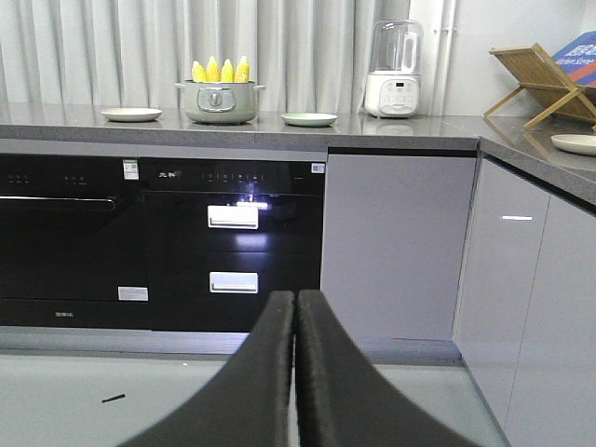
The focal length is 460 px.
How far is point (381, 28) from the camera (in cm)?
180.8
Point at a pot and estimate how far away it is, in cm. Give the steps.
Pixel: (214, 102)
Edges: (184, 102), (257, 102)
Size in the image = 257 - 184 = 73 px
Real size: about 23.6 cm
Depth = focal length * real size / size in the image = 460 * 23.6 / 73 = 148.7 cm
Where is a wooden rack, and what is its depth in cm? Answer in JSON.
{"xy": [538, 74], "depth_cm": 160.4}
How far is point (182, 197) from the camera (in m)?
1.464
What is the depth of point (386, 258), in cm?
152.2
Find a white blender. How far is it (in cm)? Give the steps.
Pixel: (392, 95)
Edges: (391, 116), (395, 21)
Size in the image = sqrt((395 - 391)^2 + (116 - 21)^2) = 95 px
Real size: about 35.3 cm
Depth = focal length * real size / size in the image = 460 * 35.3 / 95 = 170.9 cm
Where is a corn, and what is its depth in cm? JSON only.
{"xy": [226, 70], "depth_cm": 161.7}
